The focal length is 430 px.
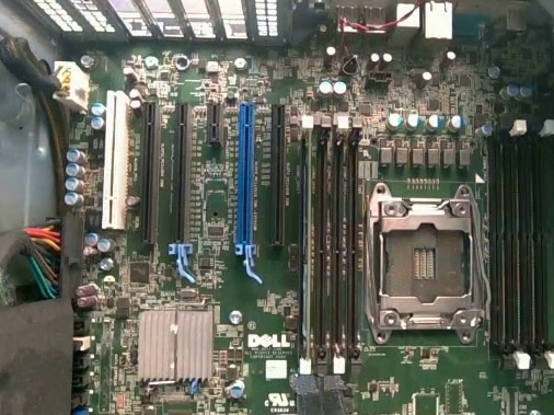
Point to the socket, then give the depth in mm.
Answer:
[425, 258], 276 mm

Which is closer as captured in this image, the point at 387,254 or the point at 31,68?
the point at 31,68

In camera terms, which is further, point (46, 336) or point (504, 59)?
point (504, 59)

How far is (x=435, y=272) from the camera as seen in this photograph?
27.4cm

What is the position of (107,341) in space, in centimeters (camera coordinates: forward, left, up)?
(27.5, 10.7, -8.5)

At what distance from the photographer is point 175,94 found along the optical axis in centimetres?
29.0

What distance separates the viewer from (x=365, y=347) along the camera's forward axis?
0.273 m

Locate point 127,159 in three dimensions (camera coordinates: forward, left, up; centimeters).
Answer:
(28.5, 9.7, 3.1)

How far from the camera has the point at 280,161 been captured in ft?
0.915

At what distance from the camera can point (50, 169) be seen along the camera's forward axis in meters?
0.280

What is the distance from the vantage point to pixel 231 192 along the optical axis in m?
0.284

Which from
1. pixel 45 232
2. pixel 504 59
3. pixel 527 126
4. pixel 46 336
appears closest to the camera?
pixel 46 336

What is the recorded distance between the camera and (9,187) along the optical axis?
0.241 m

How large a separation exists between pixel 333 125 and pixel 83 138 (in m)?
0.163

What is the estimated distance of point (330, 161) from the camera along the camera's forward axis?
0.283 m

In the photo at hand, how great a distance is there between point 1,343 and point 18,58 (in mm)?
141

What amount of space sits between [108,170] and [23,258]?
70mm

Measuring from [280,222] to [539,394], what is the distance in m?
0.204
